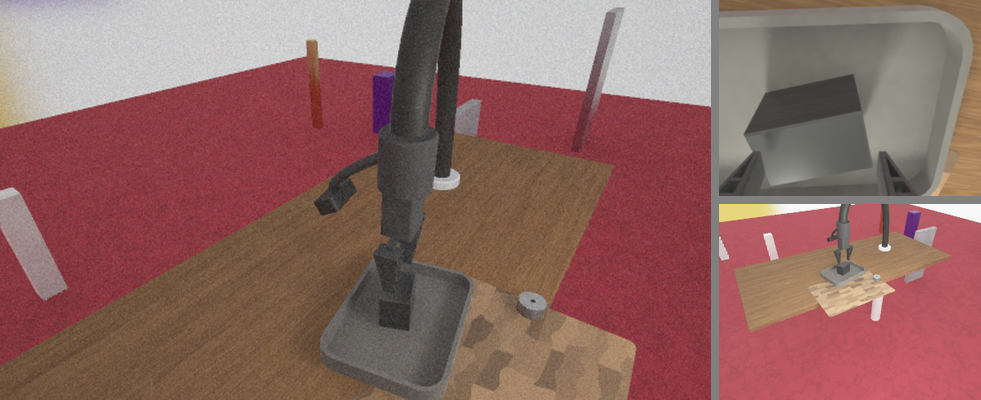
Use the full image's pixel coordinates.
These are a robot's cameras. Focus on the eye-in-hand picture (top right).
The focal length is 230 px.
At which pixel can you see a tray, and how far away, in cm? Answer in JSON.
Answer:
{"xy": [733, 69], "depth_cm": 16.4}

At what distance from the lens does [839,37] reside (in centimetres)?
15.9

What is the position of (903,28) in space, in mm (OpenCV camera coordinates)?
(37, -48, 160)

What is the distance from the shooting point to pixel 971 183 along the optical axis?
248mm

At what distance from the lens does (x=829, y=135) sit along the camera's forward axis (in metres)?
0.132

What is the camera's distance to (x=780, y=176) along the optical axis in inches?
5.71

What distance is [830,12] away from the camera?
136mm

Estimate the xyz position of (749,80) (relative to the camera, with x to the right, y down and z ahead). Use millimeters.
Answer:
(-75, -13, 169)

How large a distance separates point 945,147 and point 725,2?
0.624 ft

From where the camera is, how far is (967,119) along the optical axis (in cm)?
20.7

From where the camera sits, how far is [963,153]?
226mm

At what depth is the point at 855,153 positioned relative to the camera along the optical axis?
14.0cm

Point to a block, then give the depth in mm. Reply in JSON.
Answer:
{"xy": [810, 131], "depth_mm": 130}
